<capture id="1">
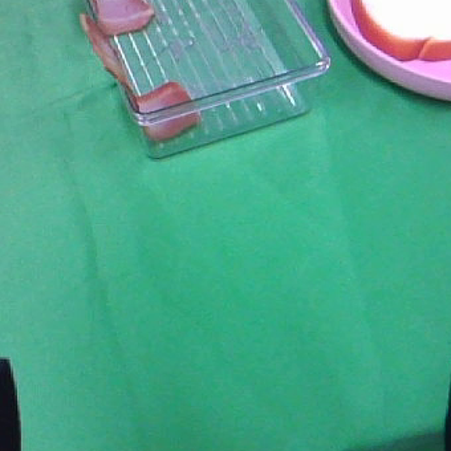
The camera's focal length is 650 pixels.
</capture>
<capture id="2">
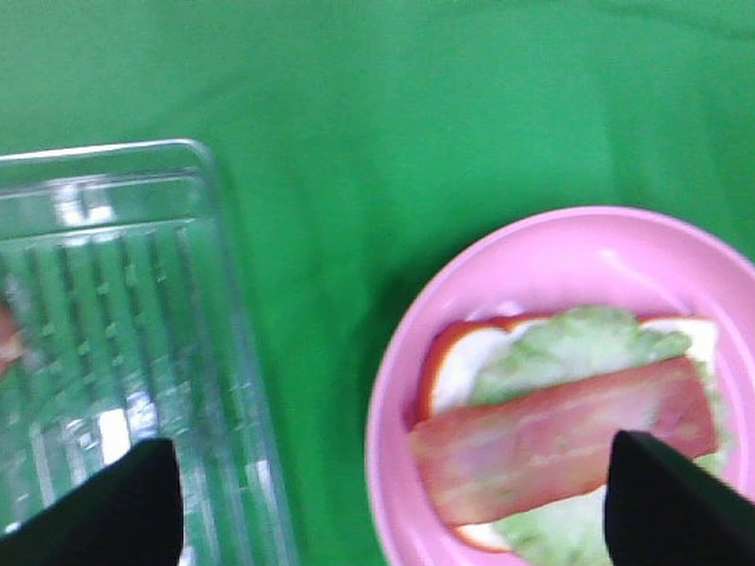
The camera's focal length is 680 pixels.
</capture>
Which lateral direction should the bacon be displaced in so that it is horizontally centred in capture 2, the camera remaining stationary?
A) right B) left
B
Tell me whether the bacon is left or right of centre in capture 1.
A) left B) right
A
